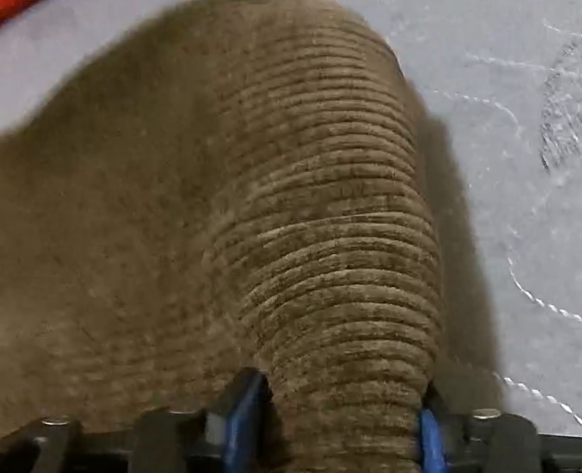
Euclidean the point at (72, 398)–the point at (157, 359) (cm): 4.4
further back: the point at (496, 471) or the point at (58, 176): point at (58, 176)
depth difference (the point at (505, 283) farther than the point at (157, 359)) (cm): 3.3
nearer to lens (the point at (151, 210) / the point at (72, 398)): point at (72, 398)
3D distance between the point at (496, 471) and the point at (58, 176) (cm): 25.4
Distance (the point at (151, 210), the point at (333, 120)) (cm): 8.8
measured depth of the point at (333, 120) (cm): 17.5
